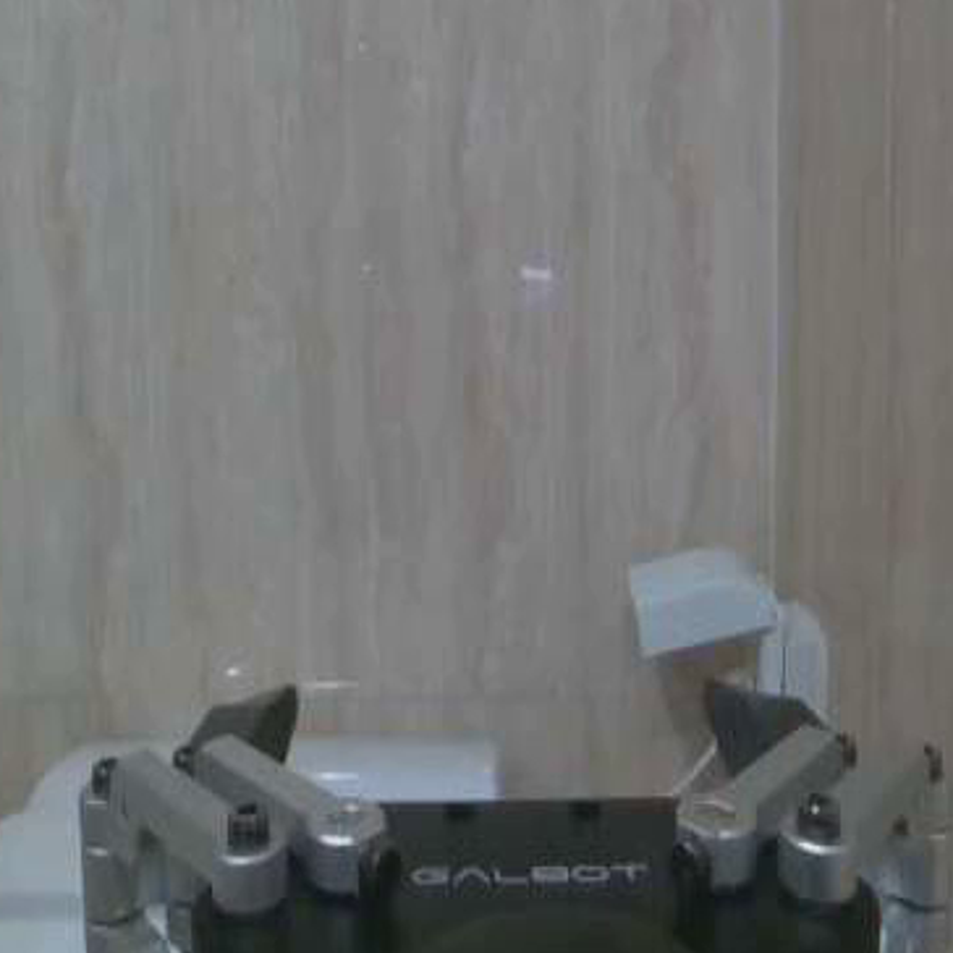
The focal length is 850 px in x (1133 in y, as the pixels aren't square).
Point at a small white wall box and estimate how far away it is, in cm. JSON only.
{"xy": [692, 595], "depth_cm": 68.1}
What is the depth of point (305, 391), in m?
0.834
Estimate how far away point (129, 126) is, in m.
0.836
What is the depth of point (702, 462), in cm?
80.1
